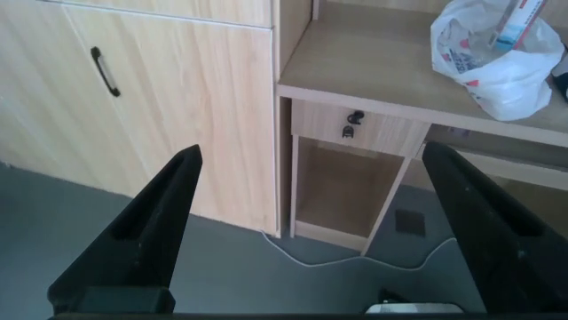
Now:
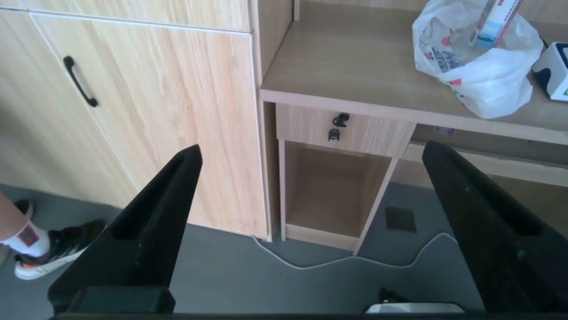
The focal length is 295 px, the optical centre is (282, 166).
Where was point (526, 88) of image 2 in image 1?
[545, 91]
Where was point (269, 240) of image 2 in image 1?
[278, 236]
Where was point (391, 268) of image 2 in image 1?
[399, 270]
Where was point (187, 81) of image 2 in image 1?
[207, 74]
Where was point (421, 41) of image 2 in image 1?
[439, 42]
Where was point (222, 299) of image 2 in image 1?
[229, 291]
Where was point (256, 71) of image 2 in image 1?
[274, 66]
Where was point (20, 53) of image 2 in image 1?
[51, 43]
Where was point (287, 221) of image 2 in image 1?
[296, 218]
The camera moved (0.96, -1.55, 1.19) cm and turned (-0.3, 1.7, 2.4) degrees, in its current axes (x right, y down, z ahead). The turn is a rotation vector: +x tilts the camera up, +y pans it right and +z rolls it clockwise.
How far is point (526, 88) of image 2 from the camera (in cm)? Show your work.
Match in image 1: (545, 91)
Lens distortion: small
Without the rotation = (545, 91) rotated by (0.3, -1.7, -2.4) degrees = (527, 81)
Parallax in y = 81 - 88 = -7 px, too small to triangulate
Estimated depth ≈ 54.5 cm
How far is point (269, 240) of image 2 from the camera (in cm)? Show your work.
Match in image 1: (278, 236)
Lens distortion: small
Without the rotation = (278, 236) rotated by (0.3, -1.7, -2.4) degrees = (272, 235)
Parallax in y = 235 - 240 = -5 px, too small to triangulate
Estimated depth ≈ 105.5 cm
